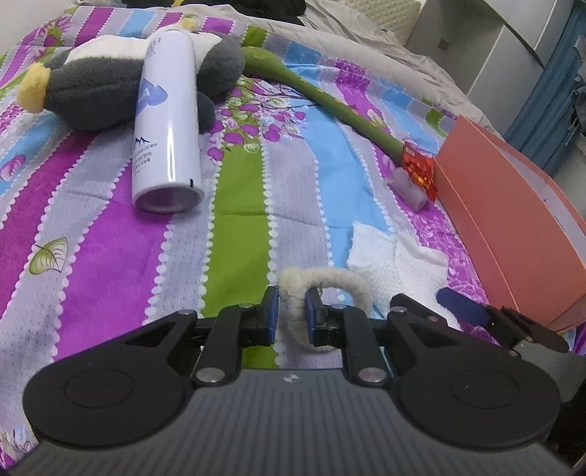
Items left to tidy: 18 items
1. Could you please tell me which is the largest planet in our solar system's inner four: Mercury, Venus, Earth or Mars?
Earth
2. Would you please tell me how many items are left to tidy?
There are 18 items left to tidy.
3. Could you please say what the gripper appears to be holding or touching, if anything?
A white, curved, band-like object
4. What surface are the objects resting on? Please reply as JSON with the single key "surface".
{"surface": "a bed with a colourful striped, floral cover"}
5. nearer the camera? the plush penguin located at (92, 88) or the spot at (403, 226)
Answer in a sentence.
Out of the plush penguin located at (92, 88) and the spot at (403, 226), closest to the camera is the plush penguin located at (92, 88).
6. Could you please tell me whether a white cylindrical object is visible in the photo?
Yes, there is a white cylindrical object in the photo.
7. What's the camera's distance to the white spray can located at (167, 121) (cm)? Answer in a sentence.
Along the camera's viewing axis, the white spray can located at (167, 121) is 19.0cm out.
